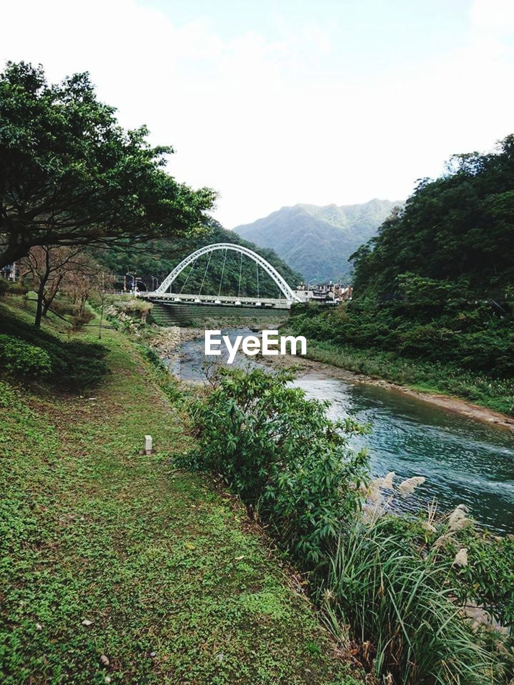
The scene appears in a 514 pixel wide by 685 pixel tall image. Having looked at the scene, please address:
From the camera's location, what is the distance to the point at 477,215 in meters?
29.1

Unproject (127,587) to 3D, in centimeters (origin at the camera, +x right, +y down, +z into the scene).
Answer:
(-110, 208, 315)

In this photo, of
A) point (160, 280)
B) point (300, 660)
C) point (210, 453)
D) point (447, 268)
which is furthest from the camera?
point (160, 280)

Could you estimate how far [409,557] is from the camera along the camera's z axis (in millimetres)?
3684

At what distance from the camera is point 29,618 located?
2.68m

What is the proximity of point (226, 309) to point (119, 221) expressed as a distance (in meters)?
47.7

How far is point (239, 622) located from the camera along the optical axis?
2.98 metres

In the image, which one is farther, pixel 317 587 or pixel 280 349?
pixel 280 349

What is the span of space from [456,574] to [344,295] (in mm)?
56432

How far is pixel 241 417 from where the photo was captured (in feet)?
16.7

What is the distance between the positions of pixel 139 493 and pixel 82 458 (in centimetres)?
131

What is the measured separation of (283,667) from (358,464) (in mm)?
2094

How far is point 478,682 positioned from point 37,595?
3.46 metres

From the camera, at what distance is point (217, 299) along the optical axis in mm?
52438

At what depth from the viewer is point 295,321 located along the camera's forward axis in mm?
40281

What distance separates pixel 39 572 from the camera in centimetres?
312

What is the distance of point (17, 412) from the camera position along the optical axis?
19.9 ft

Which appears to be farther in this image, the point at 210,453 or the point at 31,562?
the point at 210,453

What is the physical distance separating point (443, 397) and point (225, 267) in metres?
59.2

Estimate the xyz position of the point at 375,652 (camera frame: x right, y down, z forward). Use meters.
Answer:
(1.03, 2.68, 3.22)

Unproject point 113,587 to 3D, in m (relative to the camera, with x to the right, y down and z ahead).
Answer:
(-1.21, 2.06, 3.12)

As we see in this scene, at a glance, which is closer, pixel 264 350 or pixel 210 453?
pixel 210 453

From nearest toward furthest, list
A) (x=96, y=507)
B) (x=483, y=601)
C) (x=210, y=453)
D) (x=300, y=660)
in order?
1. (x=300, y=660)
2. (x=483, y=601)
3. (x=96, y=507)
4. (x=210, y=453)
